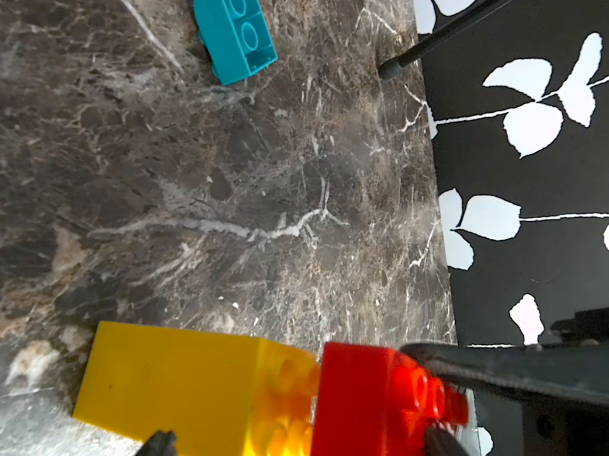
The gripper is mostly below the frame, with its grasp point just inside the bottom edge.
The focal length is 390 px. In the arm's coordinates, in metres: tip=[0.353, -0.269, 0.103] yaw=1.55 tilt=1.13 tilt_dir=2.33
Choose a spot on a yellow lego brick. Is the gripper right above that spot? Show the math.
Yellow lego brick: pixel (226, 390)
Going straight down, the gripper lands at: (292, 445)
Offset right in the image ≈ -0.003 m
Offset up in the image ≈ 0.011 m
Image right, in the arm's axes = (cos(yaw), sin(yaw)) = (cos(1.55), sin(1.55)) = (0.021, 1.000)
Image up, in the arm's axes = (-sin(yaw), cos(yaw)) = (-1.000, 0.021)
Move = offset right × image right + offset up × image up = -0.003 × (0.021, 1.000) + 0.011 × (-1.000, 0.021) = (-0.011, -0.003) m
New position = tip + move = (0.353, -0.269) + (-0.011, -0.003) = (0.342, -0.272) m
Distance to move = √((-0.011)² + (-0.003)²) = 0.011 m
Lined up (within 0.02 m)? 0.011 < 0.02, so yes
